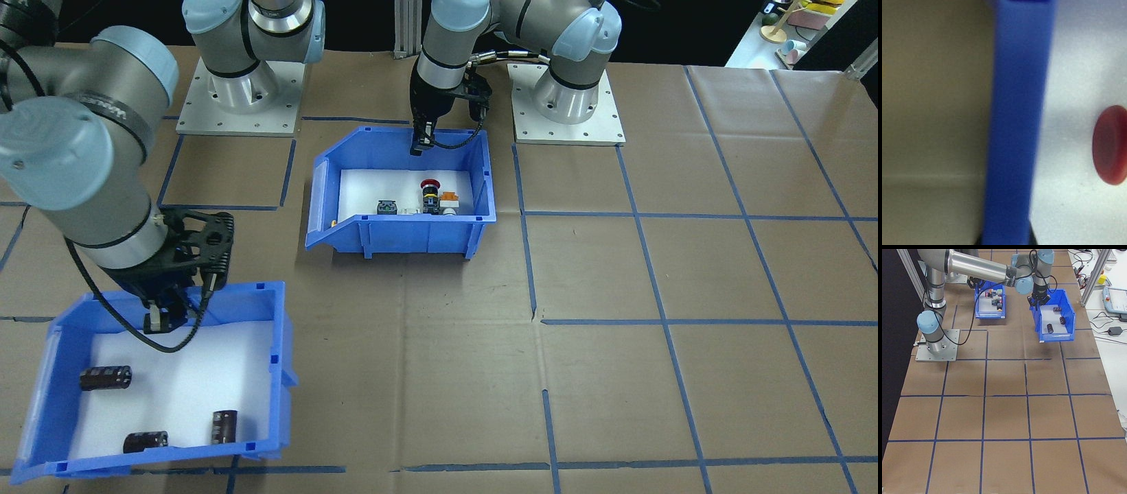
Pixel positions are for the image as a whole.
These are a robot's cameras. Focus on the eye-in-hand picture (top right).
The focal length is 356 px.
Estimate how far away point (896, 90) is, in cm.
20.8
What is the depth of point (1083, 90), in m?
0.183
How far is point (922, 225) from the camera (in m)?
0.238
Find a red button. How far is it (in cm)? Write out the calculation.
Position in the image: (1115, 143)
Endpoints: (1115, 105), (1115, 184)
Size in pixels = 184 - 105 = 79 px
Physical size ≈ 3.6 cm
Distance = focal length * physical size / size in pixels = 356 * 3.6 / 79 = 16.2 cm
